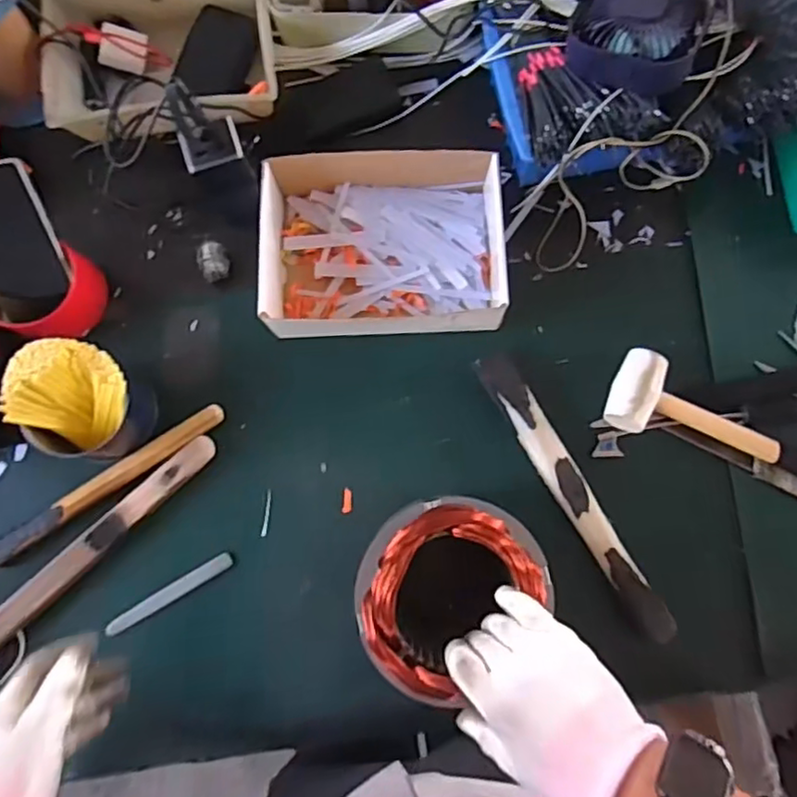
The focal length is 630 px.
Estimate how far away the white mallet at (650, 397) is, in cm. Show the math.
Edge pixels: (603, 409), (781, 446)
True size: about 18.5 cm
Size in pixels = sqrt((781 - 603)^2 + (446 - 409)^2) = 182 px
Depth = focal length * true size / size in pixels = 630 * 18.5 / 182 = 64.0 cm
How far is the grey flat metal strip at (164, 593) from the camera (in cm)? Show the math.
Edge pixels: (104, 634), (233, 556)
True size: about 14.8 cm
Size in pixels = sqrt((233 - 104)^2 + (634 - 556)^2) = 151 px
Depth = focal length * true size / size in pixels = 630 * 14.8 / 151 = 61.7 cm
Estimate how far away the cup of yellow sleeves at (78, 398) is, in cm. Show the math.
Edge pixels: (0, 398), (156, 398)
True size: about 15.2 cm
Size in pixels = 156 - 0 = 156 px
Depth = focal length * true size / size in pixels = 630 * 15.2 / 156 = 61.4 cm
